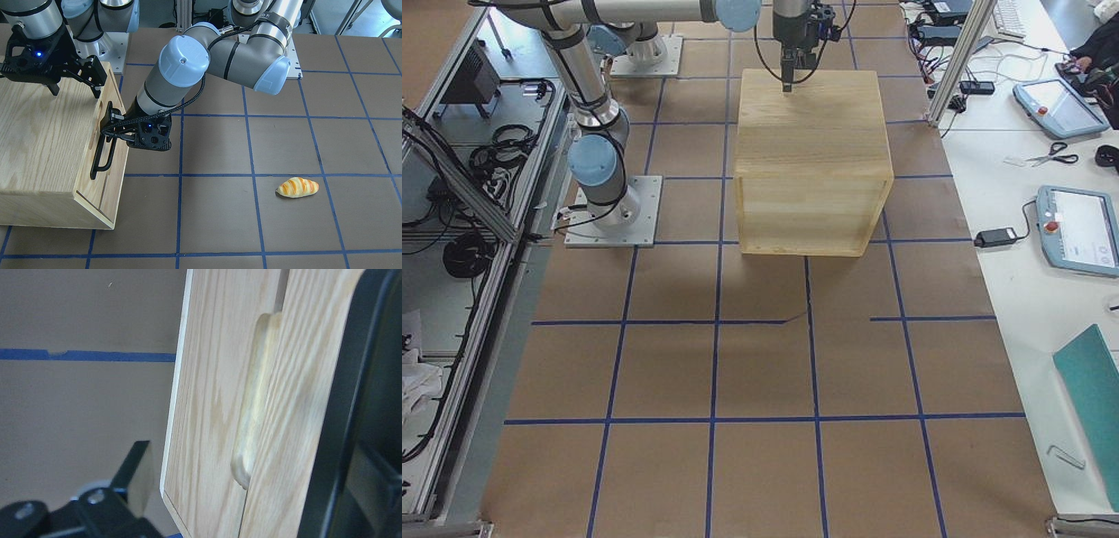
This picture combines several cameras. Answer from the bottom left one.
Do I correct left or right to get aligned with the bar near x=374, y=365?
right
